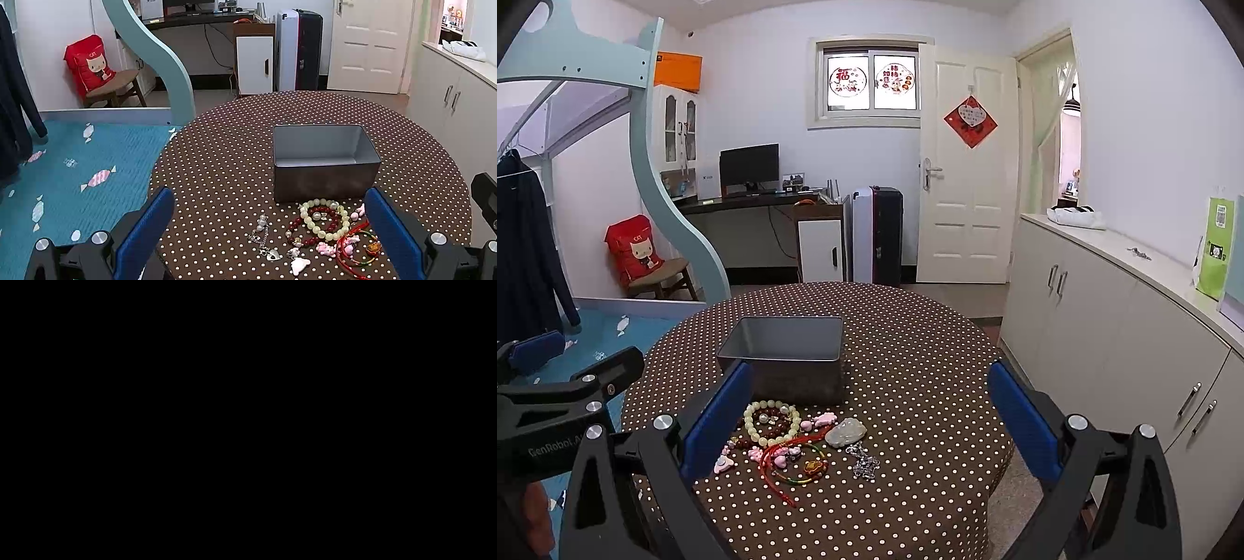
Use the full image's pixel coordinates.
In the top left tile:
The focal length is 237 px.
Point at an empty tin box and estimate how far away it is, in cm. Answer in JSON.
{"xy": [323, 178], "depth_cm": 29.7}
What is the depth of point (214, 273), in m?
0.221
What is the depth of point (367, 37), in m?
2.098
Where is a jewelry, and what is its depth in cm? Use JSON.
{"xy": [320, 232], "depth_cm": 26.1}
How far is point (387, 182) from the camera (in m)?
0.345
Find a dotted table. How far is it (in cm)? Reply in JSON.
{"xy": [231, 166], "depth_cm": 38.1}
